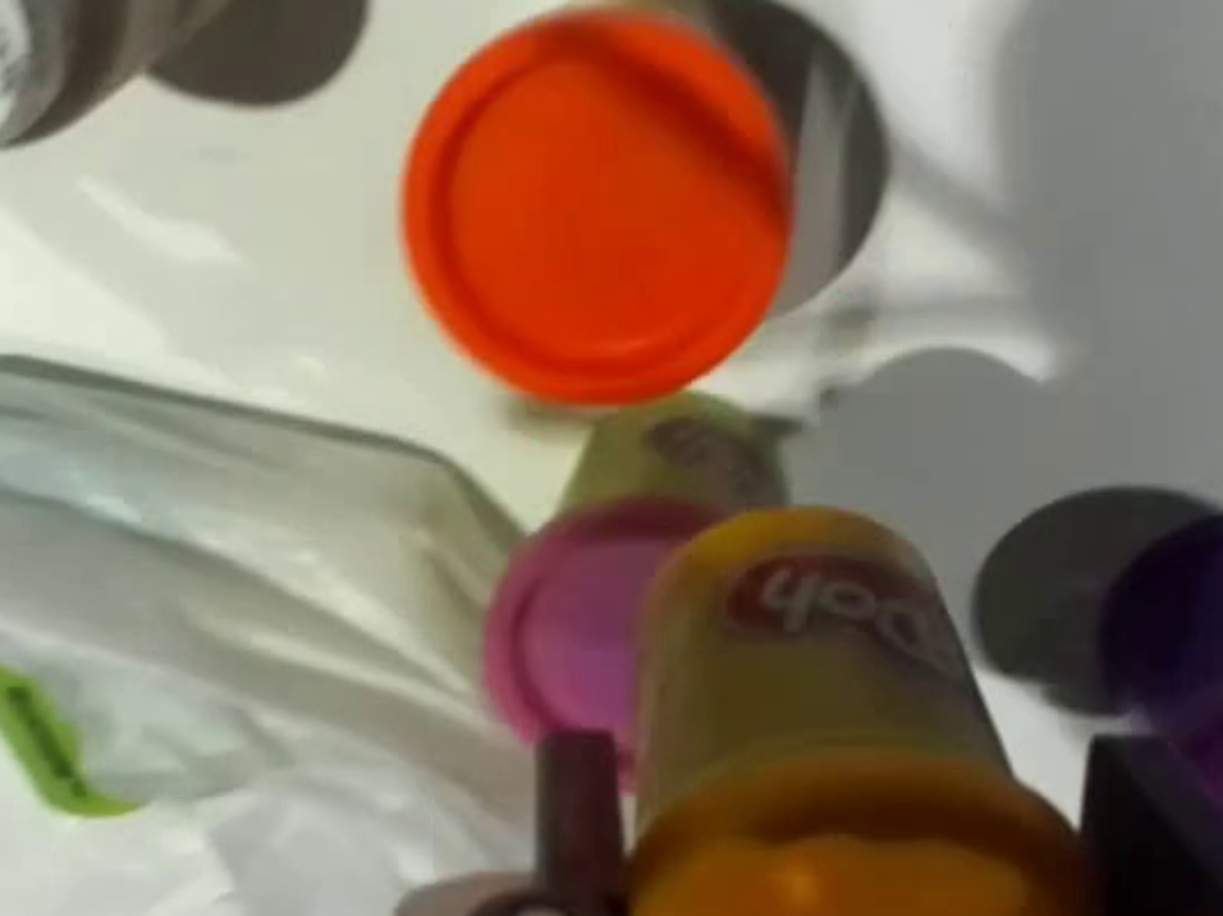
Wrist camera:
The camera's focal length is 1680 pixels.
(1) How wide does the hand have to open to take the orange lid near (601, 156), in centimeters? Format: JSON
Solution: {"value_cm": 5.0}
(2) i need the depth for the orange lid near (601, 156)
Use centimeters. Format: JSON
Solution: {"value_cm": 21.7}
